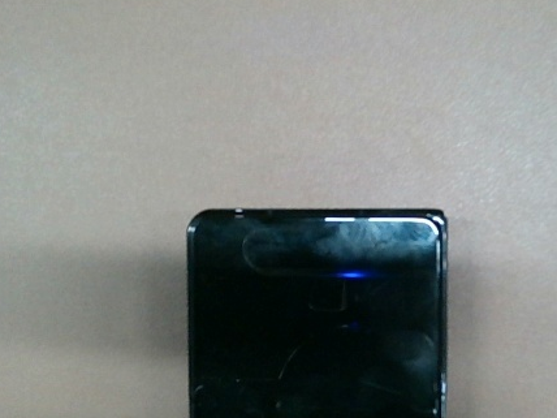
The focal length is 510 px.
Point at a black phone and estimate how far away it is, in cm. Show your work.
Position in the image: (316, 306)
Opposite edges: (190, 391), (444, 391)
Apparent size = 444 - 190 = 254 px
Physical size ≈ 6.7 cm
Depth = focal length · physical size / apparent size = 510 · 6.7 / 254 = 13.5 cm
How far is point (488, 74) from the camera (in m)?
0.144
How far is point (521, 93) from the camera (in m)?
0.144
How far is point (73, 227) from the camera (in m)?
0.155
